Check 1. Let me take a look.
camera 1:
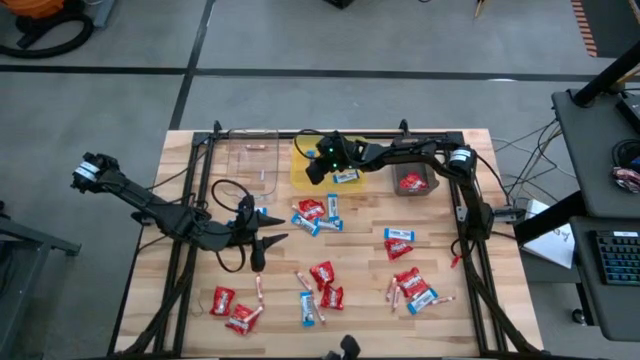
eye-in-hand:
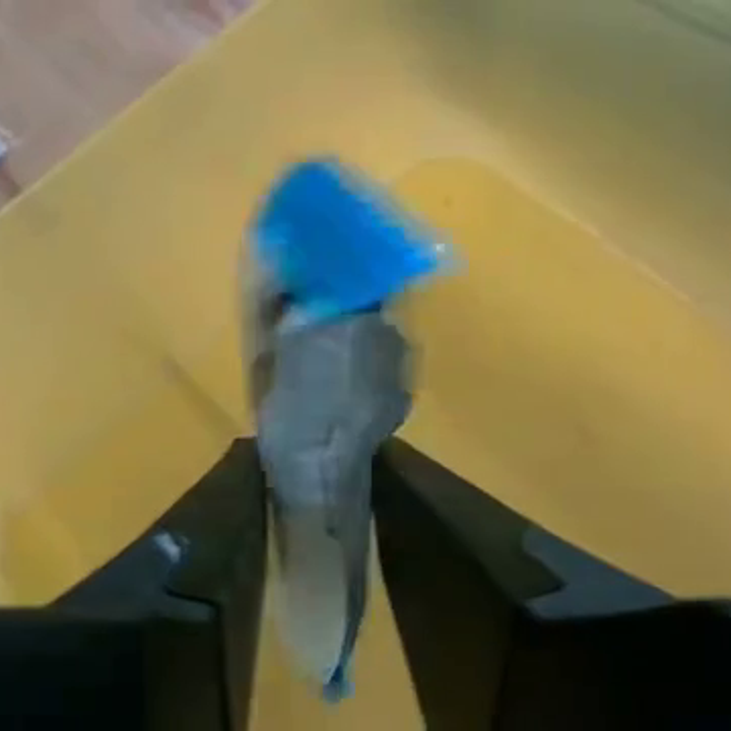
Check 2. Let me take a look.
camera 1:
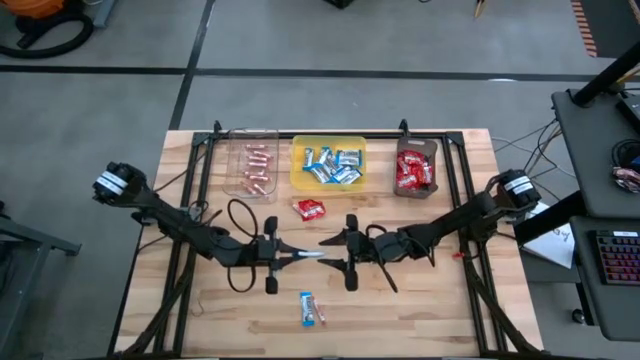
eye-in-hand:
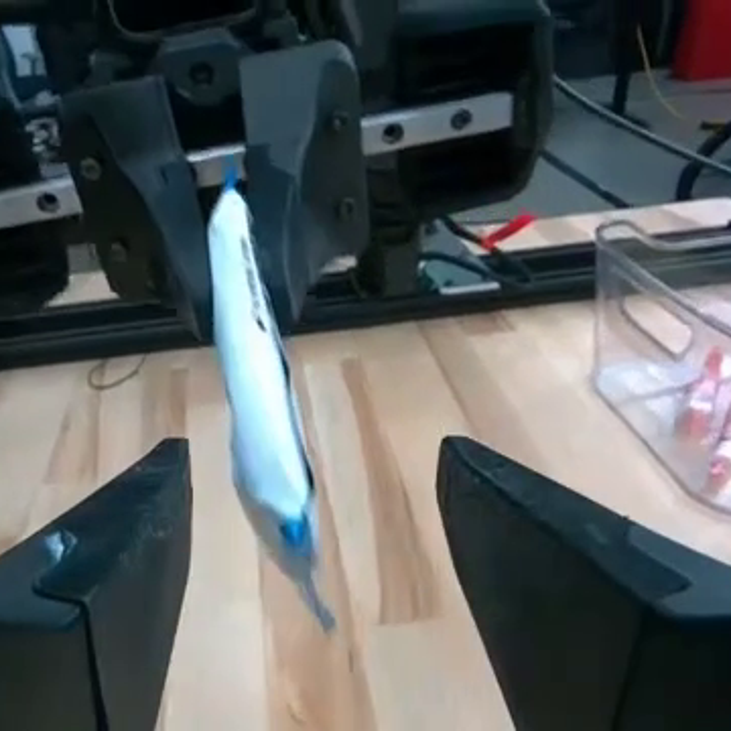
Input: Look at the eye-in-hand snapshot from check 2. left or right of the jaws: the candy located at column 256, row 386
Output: left
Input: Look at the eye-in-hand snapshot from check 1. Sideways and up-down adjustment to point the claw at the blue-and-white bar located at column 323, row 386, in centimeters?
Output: 0 left and 2 up
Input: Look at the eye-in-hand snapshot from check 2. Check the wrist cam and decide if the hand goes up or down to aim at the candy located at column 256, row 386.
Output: up
